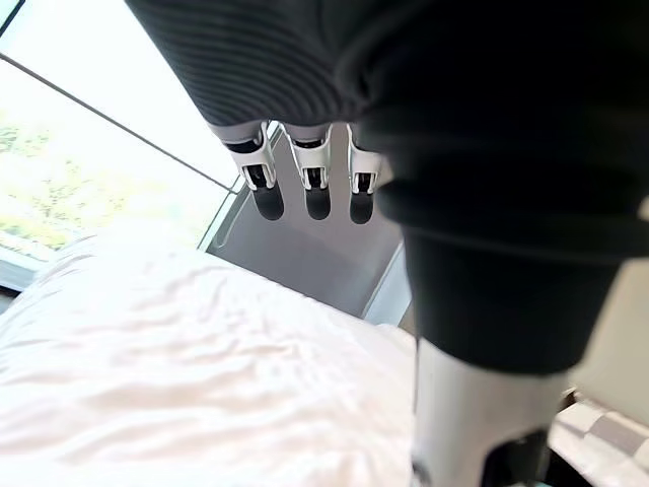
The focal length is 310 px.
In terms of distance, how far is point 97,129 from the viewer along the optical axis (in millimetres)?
1600

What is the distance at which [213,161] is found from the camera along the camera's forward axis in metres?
1.791

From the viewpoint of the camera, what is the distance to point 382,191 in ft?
0.218

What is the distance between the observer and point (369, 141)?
0.066 m

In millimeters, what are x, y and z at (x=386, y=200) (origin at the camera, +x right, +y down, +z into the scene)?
(11, -11, 65)

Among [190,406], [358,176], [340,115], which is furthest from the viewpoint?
[190,406]

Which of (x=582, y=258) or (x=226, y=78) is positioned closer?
(x=582, y=258)

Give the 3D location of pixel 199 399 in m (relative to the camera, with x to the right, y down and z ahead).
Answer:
(-0.140, 0.153, 0.323)

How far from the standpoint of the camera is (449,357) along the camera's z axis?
6.5 centimetres

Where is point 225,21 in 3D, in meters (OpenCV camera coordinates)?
(-0.022, -0.047, 0.062)

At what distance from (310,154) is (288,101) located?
7.8cm

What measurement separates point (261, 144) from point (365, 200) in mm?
70

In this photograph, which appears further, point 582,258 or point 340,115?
point 340,115

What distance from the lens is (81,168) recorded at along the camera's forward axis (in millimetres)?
1624

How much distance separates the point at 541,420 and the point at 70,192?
2.160 m

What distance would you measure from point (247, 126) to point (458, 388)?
0.357 feet

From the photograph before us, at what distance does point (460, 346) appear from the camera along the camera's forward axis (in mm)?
63

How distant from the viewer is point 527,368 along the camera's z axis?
60 millimetres

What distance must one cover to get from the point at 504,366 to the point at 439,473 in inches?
1.28

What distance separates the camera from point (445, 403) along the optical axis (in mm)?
69

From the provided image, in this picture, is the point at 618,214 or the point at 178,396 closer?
the point at 618,214

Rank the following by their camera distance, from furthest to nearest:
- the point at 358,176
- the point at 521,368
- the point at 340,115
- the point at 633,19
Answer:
the point at 358,176 → the point at 340,115 → the point at 521,368 → the point at 633,19
